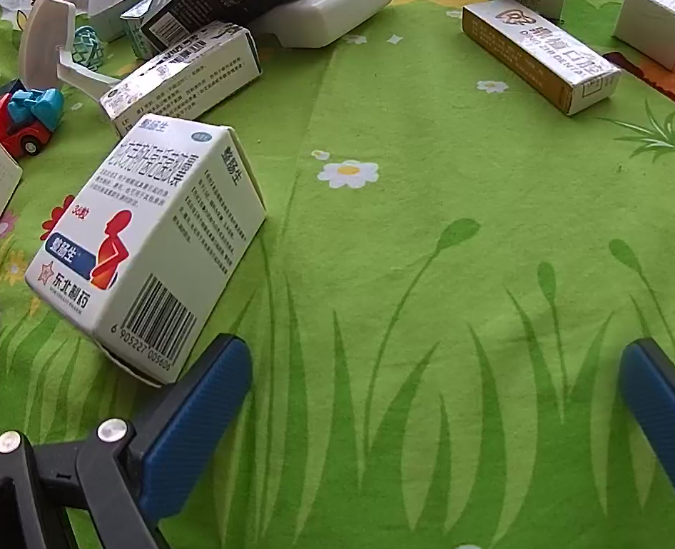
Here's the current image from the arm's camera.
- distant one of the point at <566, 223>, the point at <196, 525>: The point at <566, 223>.
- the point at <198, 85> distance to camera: 176 millimetres.
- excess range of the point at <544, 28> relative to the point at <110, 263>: 59 millimetres.
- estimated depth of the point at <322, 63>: 190 millimetres.
